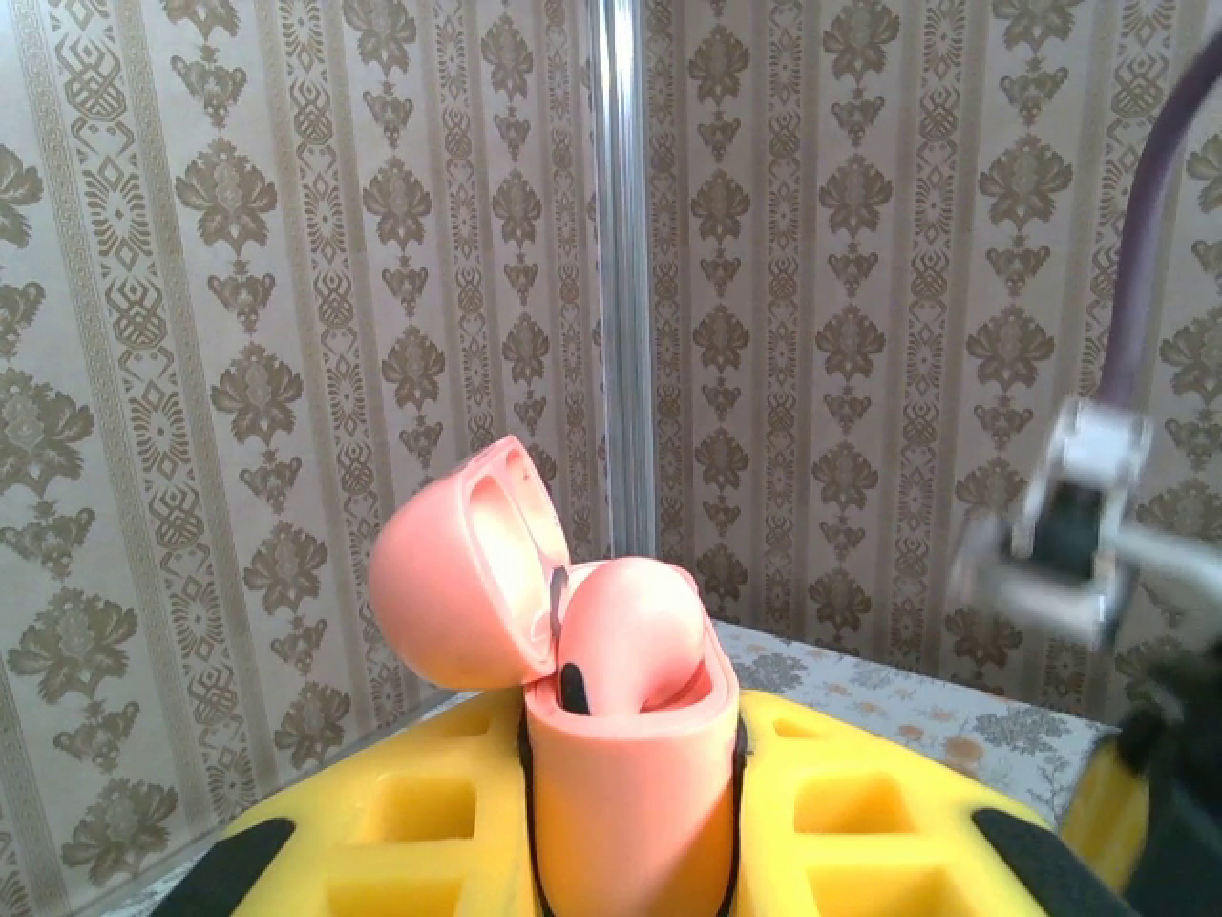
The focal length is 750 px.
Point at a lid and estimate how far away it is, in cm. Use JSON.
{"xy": [464, 562], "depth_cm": 6.4}
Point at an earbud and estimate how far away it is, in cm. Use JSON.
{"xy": [631, 650], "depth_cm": 7.1}
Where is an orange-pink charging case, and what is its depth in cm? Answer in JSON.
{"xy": [634, 791], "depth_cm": 6.4}
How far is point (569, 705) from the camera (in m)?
0.069
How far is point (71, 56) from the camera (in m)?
0.422
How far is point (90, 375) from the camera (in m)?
0.448
